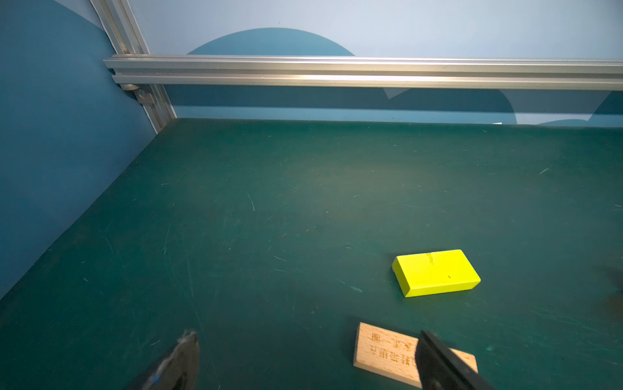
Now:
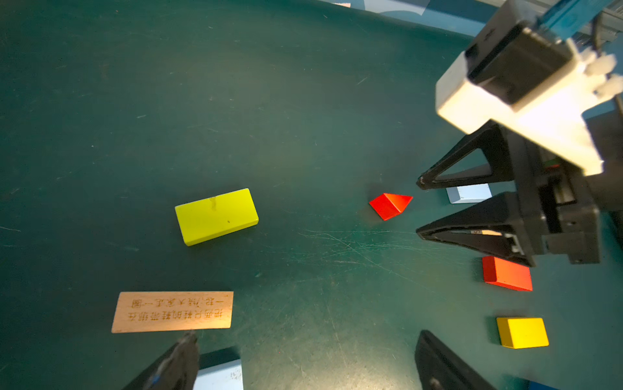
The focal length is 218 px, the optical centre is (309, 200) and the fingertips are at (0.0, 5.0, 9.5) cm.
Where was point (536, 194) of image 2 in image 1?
out of view
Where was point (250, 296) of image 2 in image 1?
[488, 374]
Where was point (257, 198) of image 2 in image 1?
[471, 260]
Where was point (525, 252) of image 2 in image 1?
out of view
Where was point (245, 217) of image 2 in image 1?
[465, 275]
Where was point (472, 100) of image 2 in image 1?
out of view
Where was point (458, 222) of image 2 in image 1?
out of view
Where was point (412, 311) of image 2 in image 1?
out of view
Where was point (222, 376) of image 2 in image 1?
out of view
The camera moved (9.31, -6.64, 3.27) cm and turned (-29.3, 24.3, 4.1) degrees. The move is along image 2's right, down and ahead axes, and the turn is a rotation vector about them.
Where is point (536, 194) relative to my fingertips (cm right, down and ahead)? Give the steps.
In image 1: out of view, so can't triangulate
Estimated depth ≈ 12.9 cm
Right of the camera = (x - centre x) * depth / focal length = (536 - 309) * 12.9 / 218 = 13.4 cm
Down from the camera = (y - centre y) * depth / focal length = (194 - 200) * 12.9 / 218 = -0.4 cm
From the fingertips = (right, down, depth) - fingertips = (13.4, -0.4, 12.9) - (0.0, 5.0, 9.5) = (13.4, -5.4, 3.4) cm
Would closing now pinch that exact spot? no
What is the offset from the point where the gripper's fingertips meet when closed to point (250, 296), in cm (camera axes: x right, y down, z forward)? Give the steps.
In image 1: (488, 374)
Lens distortion: small
With the camera's turn undone = (488, 374) rotated by (29.3, -24.3, -4.1) degrees = (354, 214)
Disparity in x = 354 - 250 = 104 px
Pixels from centre = 354 - 309 = 45 px
Depth = (focal length * move right - pixels from centre * move ahead) / disparity = (218 * 9.31 - 45 * 3.27) / 104 = (2029.58 - 147.15) / 104 = 1882.43 / 104 = 18.1 cm
Right of the camera ≈ -4.9 cm
Down from the camera ≈ 7.4 cm
From the fingertips = (right, down, depth) - fingertips = (-4.9, 7.4, 18.1) - (0.0, 5.0, 9.5) = (-4.9, 2.4, 8.6) cm
Would closing now pinch that exact spot? no
